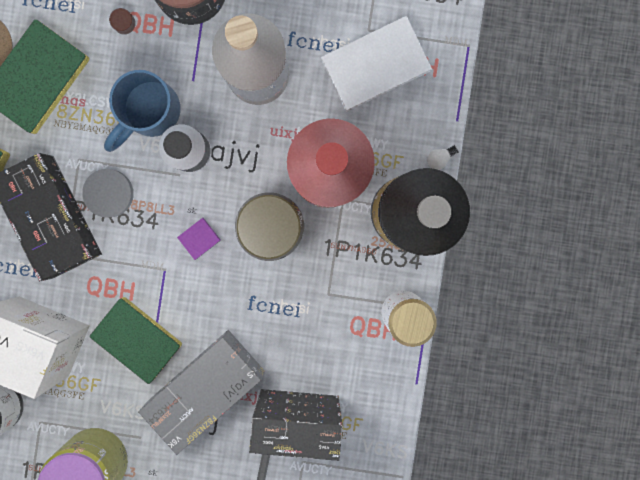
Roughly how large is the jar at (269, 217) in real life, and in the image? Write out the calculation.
True size: about 7.6 cm
Edge pixels: (269, 192), (269, 260)
Size in the image = 260 - 192 = 68 px
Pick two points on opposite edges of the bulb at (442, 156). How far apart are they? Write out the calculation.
True size: about 4.0 cm
Edge pixels: (428, 164), (457, 149)
Size in the image = sqrt((457 - 428)^2 + (164 - 149)^2) = 33 px
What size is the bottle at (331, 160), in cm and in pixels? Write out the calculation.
True size: about 8.7 cm
Edge pixels: (299, 193), (361, 131)
Size in the image = sqrt((361 - 299)^2 + (193 - 131)^2) = 88 px
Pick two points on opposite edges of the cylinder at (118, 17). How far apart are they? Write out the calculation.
True size: about 3.2 cm
Edge pixels: (112, 11), (131, 30)
Size in the image = sqrt((131 - 112)^2 + (30 - 11)^2) = 27 px
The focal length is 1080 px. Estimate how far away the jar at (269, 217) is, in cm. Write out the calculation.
Depth = focal length * true size / size in the image = 1080 * 7.6 / 68 = 120.7 cm
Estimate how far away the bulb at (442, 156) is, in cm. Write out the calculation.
Depth = focal length * true size / size in the image = 1080 * 4.0 / 33 = 130.9 cm
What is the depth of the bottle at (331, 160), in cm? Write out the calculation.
Depth = focal length * true size / size in the image = 1080 * 8.7 / 88 = 106.8 cm
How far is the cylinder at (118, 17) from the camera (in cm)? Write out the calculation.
Depth = focal length * true size / size in the image = 1080 * 3.2 / 27 = 128.0 cm
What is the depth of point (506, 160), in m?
2.122
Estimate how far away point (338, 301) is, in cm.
131.9
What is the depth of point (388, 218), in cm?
107.4
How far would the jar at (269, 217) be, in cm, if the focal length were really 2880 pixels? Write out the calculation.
Depth = focal length * true size / size in the image = 2880 * 7.6 / 68 = 321.9 cm
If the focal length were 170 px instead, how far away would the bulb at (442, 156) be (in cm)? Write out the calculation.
Depth = focal length * true size / size in the image = 170 * 4.0 / 33 = 20.6 cm
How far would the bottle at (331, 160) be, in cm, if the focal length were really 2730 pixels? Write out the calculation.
Depth = focal length * true size / size in the image = 2730 * 8.7 / 88 = 269.9 cm
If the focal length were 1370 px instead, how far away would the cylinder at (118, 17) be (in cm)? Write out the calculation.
Depth = focal length * true size / size in the image = 1370 * 3.2 / 27 = 162.4 cm
